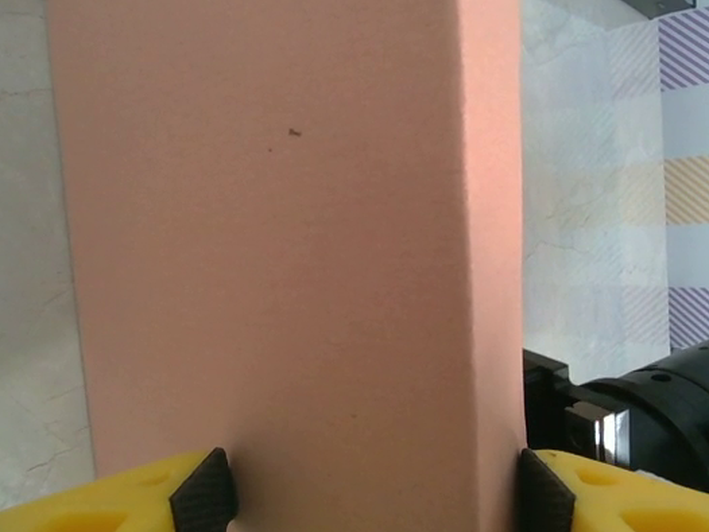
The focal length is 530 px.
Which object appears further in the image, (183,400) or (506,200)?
(183,400)

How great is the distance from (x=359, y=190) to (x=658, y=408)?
12.7 cm

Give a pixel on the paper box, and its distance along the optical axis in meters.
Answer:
(281,224), 0.082 meters

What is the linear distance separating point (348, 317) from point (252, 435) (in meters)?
0.031

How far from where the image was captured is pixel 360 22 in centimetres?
7.1

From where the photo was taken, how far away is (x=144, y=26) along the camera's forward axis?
9.7 cm

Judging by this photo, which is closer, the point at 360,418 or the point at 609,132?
the point at 360,418

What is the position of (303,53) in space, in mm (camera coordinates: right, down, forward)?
(-7, -30, 76)

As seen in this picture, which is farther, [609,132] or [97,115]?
[609,132]

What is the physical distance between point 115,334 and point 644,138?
1.933 ft

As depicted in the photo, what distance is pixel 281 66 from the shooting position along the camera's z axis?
7.9 centimetres

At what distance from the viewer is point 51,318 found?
0.121m

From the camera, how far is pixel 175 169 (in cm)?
9.5

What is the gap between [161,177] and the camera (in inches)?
3.86

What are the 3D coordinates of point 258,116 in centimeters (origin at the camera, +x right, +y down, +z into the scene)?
(-1.5, -2.3, 8.2)

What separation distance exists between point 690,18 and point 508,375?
0.751 meters

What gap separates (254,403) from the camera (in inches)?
3.50

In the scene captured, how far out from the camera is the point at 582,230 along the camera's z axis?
1.316ft
